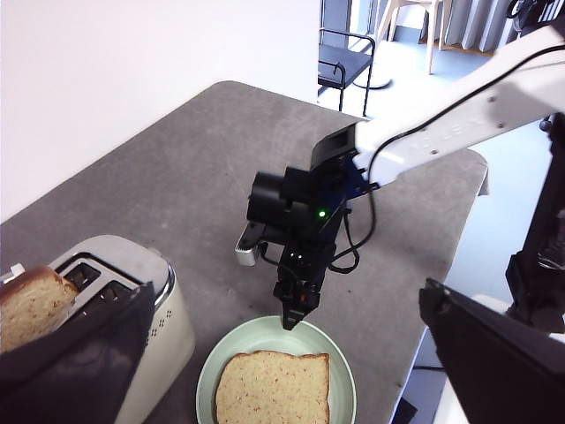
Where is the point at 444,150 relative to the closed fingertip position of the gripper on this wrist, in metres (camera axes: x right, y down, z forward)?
(0.149, -0.086, 0.254)

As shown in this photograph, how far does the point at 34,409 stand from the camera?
0.170ft

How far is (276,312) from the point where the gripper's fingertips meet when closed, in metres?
0.519

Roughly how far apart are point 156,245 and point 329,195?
0.428 m

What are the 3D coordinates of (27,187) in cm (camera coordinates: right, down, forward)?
(-52.2, -5.0, 80.5)

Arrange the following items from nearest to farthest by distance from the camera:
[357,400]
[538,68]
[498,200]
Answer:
[538,68]
[357,400]
[498,200]

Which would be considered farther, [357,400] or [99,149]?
[99,149]

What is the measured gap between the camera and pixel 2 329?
39.9 centimetres

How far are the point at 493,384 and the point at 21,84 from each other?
2.872 ft

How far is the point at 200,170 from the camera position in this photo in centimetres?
88.9

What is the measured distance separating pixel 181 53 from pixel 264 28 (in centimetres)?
38.7

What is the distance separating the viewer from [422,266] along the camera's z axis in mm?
695

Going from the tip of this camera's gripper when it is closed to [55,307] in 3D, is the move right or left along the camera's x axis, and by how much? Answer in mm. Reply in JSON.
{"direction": "left", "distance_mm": 258}

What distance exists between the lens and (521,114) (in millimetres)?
349

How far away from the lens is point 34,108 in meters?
0.759

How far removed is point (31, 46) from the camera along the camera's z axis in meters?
0.713

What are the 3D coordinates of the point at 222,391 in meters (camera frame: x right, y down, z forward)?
(-0.088, 0.237, 0.533)

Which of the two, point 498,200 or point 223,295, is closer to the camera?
point 223,295

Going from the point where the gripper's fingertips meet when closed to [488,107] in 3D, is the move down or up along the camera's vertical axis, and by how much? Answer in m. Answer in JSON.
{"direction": "up", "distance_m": 0.118}

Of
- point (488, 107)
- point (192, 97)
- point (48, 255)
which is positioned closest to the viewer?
point (488, 107)

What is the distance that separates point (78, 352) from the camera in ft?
0.253

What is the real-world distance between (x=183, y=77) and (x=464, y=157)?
73.4 cm

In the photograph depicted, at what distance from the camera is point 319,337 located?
572 mm

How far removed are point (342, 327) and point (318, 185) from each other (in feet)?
0.929

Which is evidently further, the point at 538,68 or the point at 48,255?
the point at 48,255

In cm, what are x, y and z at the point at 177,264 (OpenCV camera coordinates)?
(-19.7, 9.2, 70.5)

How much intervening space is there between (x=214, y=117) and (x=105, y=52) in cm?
29.0
